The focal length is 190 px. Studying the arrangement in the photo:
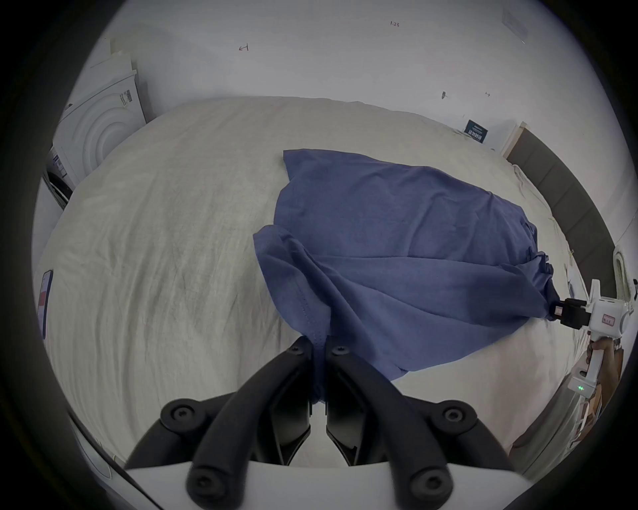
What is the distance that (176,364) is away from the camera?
0.128m

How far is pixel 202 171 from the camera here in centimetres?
26.3

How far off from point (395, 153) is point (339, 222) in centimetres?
27.8

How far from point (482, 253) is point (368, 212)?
200mm

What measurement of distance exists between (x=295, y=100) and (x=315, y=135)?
425 millimetres

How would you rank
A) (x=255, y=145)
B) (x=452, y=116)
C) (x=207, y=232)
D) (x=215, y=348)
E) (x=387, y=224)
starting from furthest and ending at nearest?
(x=452, y=116)
(x=255, y=145)
(x=387, y=224)
(x=207, y=232)
(x=215, y=348)

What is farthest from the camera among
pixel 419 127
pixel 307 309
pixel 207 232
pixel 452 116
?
pixel 452 116

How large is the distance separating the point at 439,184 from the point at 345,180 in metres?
0.198

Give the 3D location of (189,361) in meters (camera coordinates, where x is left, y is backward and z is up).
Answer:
(0.123, -0.132, -0.101)

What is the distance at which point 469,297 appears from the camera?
18.7 cm

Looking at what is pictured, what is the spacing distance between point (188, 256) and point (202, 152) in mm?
251

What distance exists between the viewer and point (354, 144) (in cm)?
35.9

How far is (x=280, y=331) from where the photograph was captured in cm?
16.2

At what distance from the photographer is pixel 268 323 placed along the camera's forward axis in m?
0.164

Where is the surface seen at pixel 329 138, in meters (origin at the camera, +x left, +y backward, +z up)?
(-0.020, -0.359, 0.254)

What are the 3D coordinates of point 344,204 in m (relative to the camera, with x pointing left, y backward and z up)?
(-0.034, -0.246, 0.068)

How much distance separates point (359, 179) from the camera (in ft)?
0.902

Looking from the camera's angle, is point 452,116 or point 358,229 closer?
point 358,229

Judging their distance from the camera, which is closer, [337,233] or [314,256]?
[314,256]

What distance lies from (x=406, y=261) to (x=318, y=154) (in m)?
0.220

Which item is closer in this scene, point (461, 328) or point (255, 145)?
point (461, 328)

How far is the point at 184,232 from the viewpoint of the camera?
20.1 cm

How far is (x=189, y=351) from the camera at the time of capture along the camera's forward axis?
13.7cm
